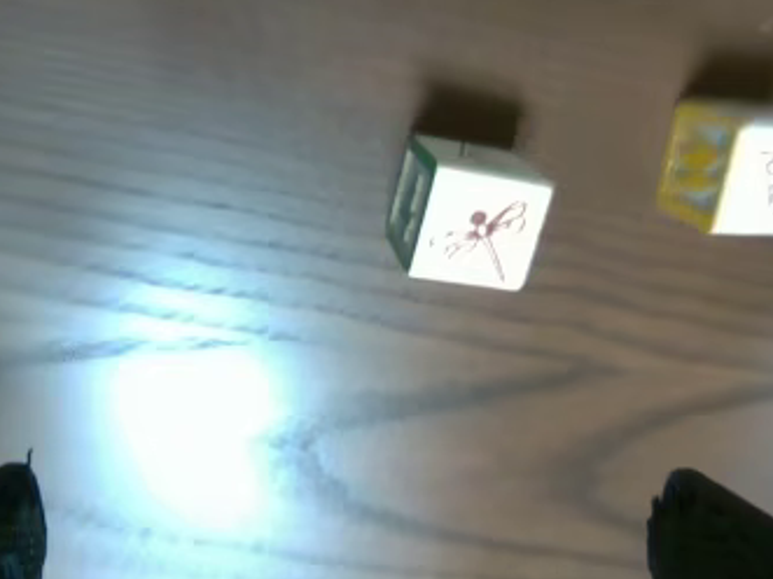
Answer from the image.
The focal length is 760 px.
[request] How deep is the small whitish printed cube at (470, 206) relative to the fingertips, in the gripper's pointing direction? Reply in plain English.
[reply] About 90 mm.
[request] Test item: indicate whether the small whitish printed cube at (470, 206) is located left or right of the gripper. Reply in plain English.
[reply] The small whitish printed cube at (470, 206)? right.
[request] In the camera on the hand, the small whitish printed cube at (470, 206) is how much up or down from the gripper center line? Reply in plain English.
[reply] About 2 mm up.
